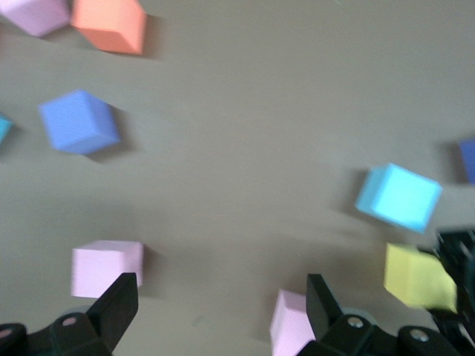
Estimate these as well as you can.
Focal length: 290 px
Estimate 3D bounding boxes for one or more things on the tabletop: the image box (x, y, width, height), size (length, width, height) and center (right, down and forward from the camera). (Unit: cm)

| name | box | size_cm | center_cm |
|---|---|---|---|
| blue cube | [356, 163, 86, 70] | [6.8, 6.4, 6.2] | [19.5, 2.5, 35.6] |
| blue cube | [39, 90, 81, 65] | [6.9, 6.8, 6.0] | [-20.7, -7.0, 39.0] |

